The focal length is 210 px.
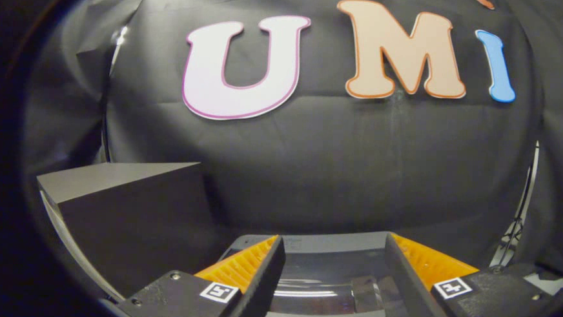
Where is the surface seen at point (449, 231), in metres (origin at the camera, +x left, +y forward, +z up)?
(-0.437, 0.410, -0.241)

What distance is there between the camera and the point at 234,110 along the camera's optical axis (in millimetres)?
412

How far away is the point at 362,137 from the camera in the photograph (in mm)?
399

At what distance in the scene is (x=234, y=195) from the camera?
0.438 metres

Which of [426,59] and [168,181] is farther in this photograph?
[426,59]

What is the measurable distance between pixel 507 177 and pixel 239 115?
2.538ft

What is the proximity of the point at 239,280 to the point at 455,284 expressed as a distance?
99 mm

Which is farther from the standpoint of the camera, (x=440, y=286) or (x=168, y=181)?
(x=168, y=181)

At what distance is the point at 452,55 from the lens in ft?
1.114

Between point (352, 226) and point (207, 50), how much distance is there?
1.869 feet

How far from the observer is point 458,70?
1.137 feet

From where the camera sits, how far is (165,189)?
28.6 cm

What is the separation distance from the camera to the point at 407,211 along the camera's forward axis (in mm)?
410

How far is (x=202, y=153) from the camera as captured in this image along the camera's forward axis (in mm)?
424

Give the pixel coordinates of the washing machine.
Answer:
(333,301)

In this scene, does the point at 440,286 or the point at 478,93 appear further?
the point at 478,93

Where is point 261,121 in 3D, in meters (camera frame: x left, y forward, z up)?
(0.042, 0.411, 0.083)

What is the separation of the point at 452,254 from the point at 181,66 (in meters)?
0.961
